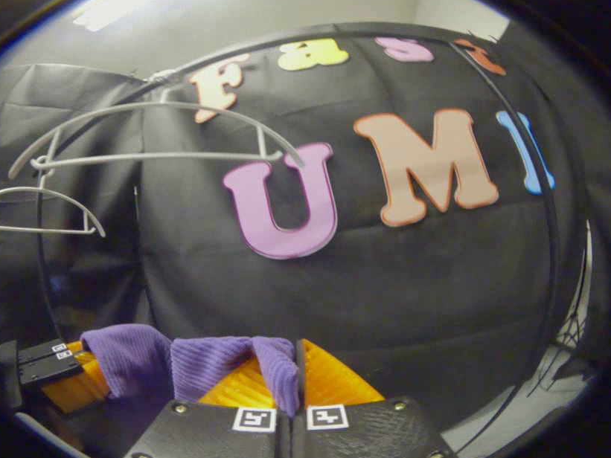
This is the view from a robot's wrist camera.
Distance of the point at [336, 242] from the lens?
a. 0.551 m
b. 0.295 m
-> a. 0.551 m
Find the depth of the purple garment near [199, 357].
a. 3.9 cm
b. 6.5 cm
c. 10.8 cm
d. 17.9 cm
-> c. 10.8 cm
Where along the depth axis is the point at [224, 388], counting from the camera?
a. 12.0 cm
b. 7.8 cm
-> b. 7.8 cm
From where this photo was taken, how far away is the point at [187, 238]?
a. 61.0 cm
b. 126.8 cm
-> a. 61.0 cm
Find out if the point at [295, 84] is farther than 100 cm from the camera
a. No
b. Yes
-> a. No
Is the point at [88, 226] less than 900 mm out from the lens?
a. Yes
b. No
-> a. Yes
